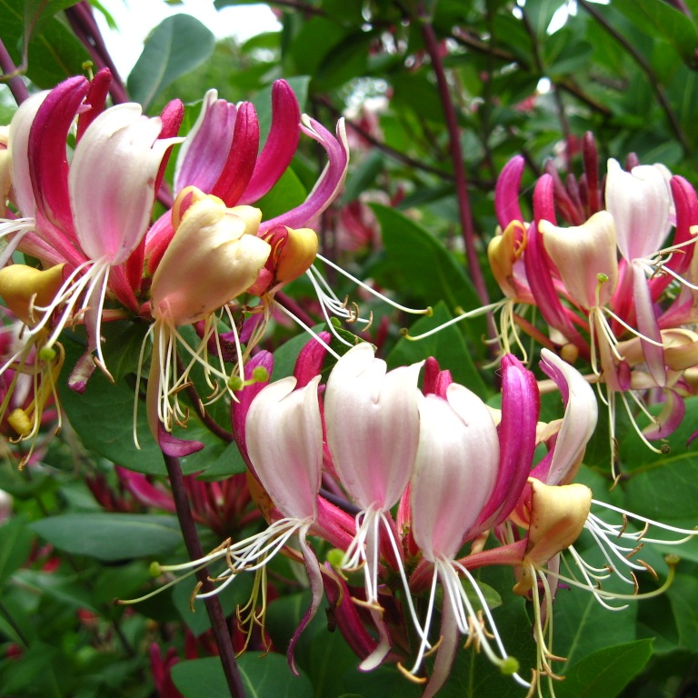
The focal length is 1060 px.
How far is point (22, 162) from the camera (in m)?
0.136
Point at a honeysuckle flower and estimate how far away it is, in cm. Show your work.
Pixel: (195, 297)
Edges: (156, 440), (224, 204)
Apparent span = sqrt((224 - 156)**2 + (440 - 204)**2) = 246 px
True span ~ 3.1 cm
Depth = focal length * true span / apparent span = 1060 * 3.1 / 246 = 13.4 cm
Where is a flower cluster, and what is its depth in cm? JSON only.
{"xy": [631, 283], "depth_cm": 17.5}
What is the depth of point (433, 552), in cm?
13.0
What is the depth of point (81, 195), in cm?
13.2
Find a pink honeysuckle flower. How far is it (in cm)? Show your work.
Pixel: (282, 485)
Edges: (293, 379), (293, 669)
Apparent span = 669 - 379 = 290 px
True span ~ 3.6 cm
Depth = focal length * true span / apparent span = 1060 * 3.6 / 290 = 13.2 cm
